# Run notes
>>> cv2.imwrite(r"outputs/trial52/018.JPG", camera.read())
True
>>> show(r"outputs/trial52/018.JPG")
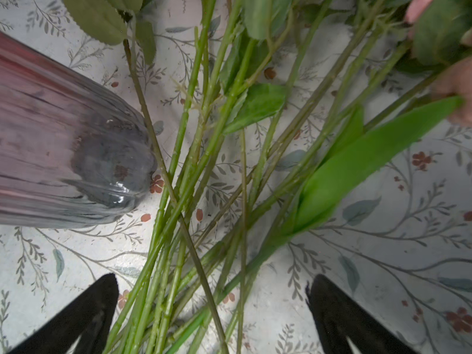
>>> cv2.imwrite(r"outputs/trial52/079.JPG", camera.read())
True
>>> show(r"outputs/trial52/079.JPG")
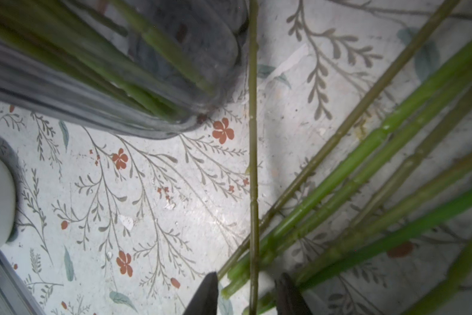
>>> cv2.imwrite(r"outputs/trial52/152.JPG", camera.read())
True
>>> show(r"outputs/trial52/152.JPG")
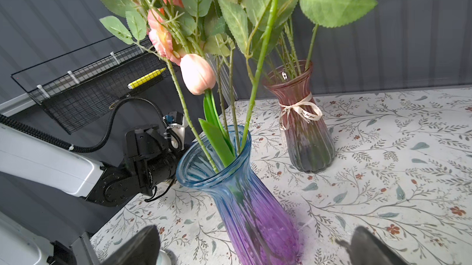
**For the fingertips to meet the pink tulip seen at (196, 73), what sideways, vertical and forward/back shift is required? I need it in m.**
left: 0.06 m, up: 0.04 m and forward: 0.15 m

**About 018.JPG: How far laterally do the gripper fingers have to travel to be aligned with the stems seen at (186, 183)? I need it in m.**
left: 0.02 m

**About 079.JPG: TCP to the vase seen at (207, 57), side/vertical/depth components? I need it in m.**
left: 0.01 m, up: 0.09 m and forward: 0.03 m

